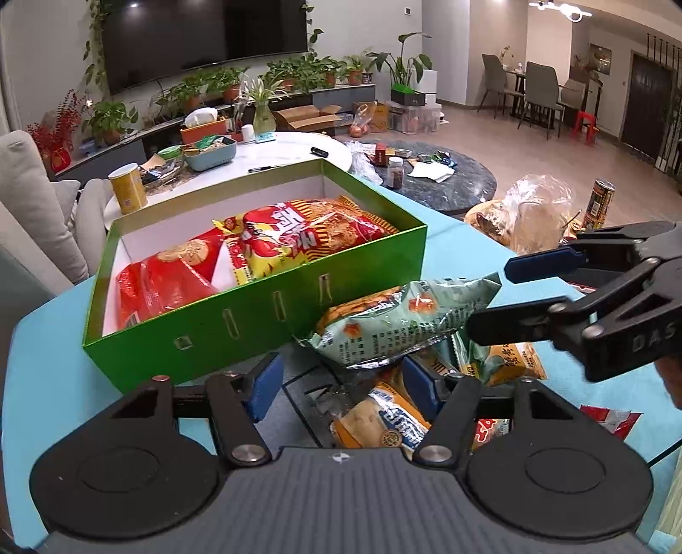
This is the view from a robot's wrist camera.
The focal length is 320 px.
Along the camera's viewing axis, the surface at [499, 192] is 1.8 meters out.
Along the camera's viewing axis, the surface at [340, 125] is 2.3 meters out.
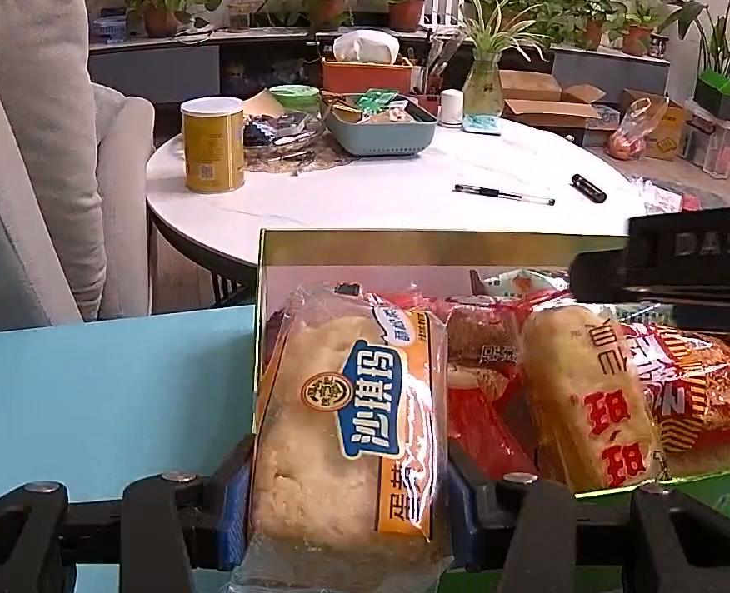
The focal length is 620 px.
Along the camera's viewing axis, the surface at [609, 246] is 0.4 meters out.
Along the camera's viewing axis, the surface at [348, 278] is 0.4 meters out.
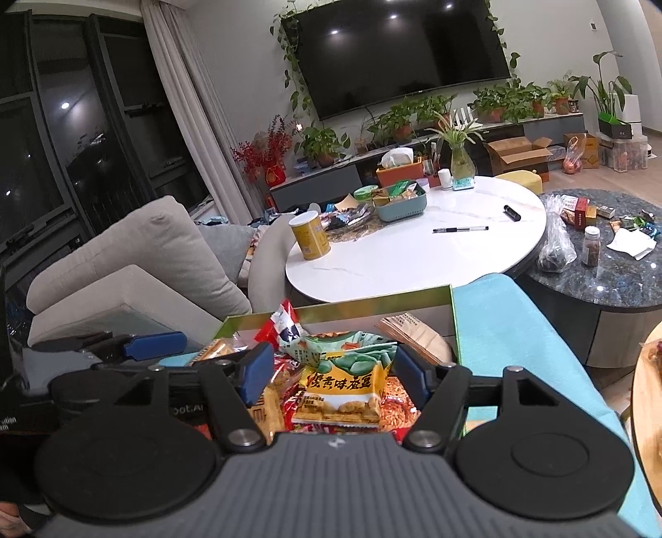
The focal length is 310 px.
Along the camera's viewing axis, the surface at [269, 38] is 1.8 meters out.
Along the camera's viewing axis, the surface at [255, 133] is 2.2 meters out.
